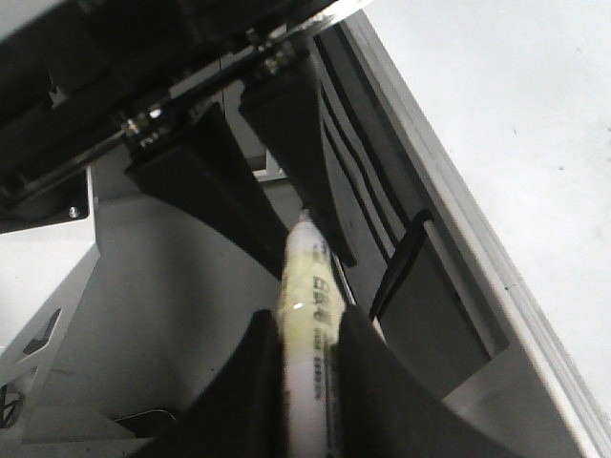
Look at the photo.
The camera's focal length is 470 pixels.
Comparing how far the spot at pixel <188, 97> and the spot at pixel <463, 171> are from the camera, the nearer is the spot at pixel <188, 97>.
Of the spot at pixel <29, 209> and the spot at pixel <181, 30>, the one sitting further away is the spot at pixel <29, 209>.
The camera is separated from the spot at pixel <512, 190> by 0.303 m.
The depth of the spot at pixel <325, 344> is 0.105 m.
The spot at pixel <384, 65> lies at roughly 0.393 m from the camera.
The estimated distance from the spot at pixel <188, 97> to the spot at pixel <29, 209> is 0.325 m.
